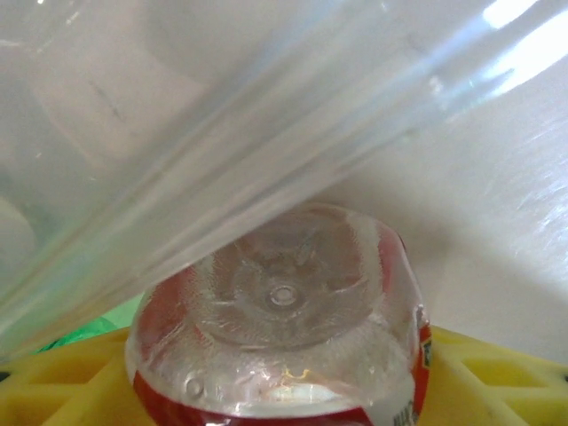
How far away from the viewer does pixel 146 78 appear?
81mm

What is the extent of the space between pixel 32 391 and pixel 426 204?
0.312 feet

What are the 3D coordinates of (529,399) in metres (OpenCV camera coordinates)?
(0.042, 0.031, 0.058)

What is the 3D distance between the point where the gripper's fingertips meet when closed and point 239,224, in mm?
34

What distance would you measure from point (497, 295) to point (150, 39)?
12.3 cm

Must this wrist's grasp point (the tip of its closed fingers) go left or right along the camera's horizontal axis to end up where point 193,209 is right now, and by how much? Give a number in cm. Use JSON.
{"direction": "left", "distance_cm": 2.7}

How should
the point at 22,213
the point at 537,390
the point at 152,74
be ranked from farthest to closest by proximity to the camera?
the point at 22,213
the point at 152,74
the point at 537,390

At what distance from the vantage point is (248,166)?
9.1 centimetres

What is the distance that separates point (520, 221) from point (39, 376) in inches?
4.70

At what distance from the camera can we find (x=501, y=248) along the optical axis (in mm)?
102

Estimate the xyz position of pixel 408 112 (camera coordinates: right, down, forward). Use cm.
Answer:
(3.0, -2.4, 8.2)

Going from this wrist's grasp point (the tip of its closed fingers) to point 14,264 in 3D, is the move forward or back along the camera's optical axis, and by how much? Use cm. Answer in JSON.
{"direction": "forward", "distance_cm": 1.9}

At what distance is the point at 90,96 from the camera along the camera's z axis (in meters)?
0.083

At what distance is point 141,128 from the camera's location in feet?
0.286

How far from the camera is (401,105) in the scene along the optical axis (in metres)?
0.082

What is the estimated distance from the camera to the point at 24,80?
0.082 metres

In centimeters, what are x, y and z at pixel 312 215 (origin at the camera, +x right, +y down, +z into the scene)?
(0.7, 0.1, 8.6)

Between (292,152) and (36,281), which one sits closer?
(292,152)

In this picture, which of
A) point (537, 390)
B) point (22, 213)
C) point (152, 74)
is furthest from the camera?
point (22, 213)

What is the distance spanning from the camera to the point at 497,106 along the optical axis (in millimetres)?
81

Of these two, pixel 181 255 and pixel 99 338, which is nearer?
pixel 99 338

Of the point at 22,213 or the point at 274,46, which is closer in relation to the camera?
the point at 274,46

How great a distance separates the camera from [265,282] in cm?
7.0

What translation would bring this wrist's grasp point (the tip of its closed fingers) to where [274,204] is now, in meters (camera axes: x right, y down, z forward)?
(-0.003, -0.036, 0.003)

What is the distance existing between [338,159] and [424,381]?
5.3 cm

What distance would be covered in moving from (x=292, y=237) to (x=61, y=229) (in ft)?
0.241

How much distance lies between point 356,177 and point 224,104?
1.51 inches
